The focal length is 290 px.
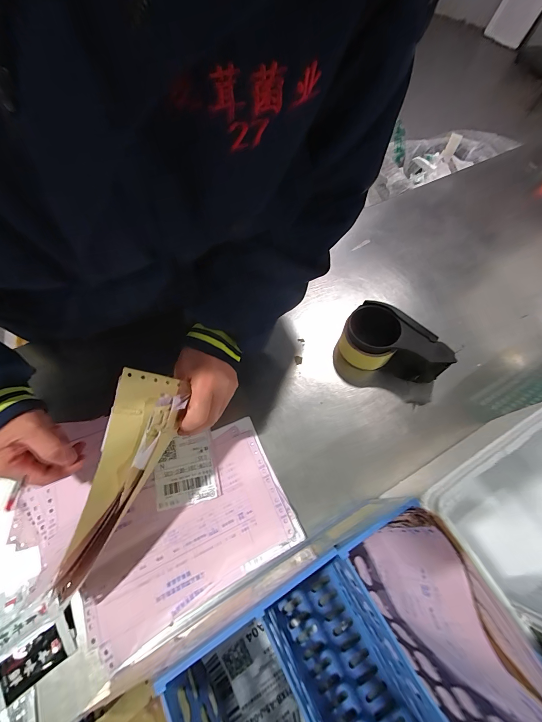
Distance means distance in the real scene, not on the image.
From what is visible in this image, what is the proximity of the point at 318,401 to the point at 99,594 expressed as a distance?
348mm

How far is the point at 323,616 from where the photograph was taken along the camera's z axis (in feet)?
1.05

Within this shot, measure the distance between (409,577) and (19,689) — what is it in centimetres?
38.9

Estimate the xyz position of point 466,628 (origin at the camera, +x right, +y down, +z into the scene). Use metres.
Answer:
(0.136, 0.186, 0.202)

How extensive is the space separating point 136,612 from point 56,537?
0.12 metres

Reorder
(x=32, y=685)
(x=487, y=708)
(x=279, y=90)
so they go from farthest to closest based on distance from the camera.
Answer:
(x=32, y=685) → (x=487, y=708) → (x=279, y=90)

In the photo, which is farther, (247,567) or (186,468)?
(186,468)

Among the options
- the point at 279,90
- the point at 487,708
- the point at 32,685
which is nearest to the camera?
the point at 279,90

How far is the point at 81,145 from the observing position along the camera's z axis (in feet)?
0.40

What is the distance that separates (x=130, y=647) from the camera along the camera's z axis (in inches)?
11.92

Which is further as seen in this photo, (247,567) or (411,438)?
(411,438)

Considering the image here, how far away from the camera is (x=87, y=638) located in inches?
12.02

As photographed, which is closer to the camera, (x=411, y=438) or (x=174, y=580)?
(x=174, y=580)

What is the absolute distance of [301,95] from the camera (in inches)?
5.68

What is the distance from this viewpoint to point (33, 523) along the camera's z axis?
13.47 inches

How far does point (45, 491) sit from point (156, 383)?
8.57 inches

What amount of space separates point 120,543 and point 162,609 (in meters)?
0.09

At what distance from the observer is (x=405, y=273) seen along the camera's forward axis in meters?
0.56

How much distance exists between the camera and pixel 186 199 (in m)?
0.18

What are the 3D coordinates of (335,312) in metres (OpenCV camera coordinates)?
(0.119, -0.089, 0.537)

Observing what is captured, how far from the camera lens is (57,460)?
305 mm

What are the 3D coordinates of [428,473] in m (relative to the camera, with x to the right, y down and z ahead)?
(0.262, 0.187, 0.482)

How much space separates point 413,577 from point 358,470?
0.16 metres
